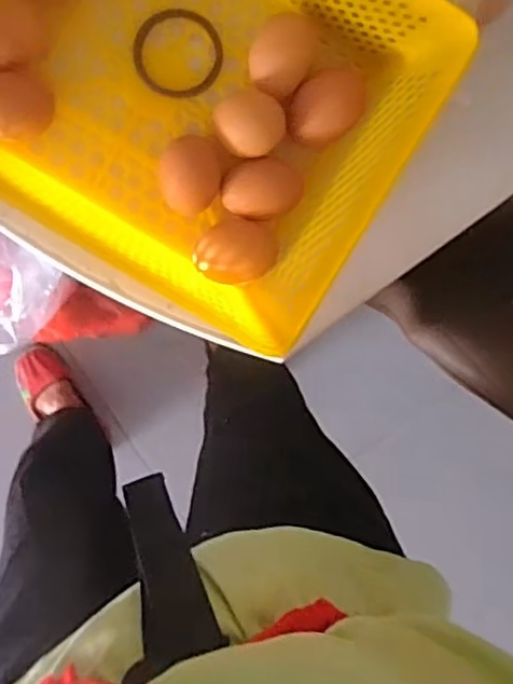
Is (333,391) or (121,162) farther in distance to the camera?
(333,391)

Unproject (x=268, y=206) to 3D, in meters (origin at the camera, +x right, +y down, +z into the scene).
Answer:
(0.008, -0.088, 0.420)

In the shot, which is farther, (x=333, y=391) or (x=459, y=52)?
(x=333, y=391)

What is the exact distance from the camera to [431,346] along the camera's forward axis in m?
0.580

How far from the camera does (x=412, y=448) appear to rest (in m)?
1.145

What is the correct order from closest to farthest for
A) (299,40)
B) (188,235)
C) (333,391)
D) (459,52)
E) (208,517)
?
(459,52)
(299,40)
(188,235)
(208,517)
(333,391)

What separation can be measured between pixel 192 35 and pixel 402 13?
0.139m

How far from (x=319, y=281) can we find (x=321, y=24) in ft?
0.597

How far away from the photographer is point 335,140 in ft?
1.361

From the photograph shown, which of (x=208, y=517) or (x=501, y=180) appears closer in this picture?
(x=501, y=180)

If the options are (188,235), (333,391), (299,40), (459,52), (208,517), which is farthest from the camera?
(333,391)

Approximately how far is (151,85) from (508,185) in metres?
0.261

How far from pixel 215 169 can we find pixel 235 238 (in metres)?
0.046

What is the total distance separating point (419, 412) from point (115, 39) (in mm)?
898

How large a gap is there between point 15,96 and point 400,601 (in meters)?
0.387

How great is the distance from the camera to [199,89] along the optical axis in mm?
420

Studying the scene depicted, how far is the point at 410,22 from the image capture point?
359mm

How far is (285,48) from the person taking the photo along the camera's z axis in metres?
0.398

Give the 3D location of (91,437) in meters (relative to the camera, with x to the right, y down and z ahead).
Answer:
(-0.266, 0.146, 1.089)

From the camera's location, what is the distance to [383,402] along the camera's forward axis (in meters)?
1.196

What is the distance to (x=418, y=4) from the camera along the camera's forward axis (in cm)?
33.9

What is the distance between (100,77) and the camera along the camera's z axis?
16.18 inches

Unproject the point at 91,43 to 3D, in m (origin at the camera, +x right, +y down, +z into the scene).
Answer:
(-0.108, -0.195, 0.402)
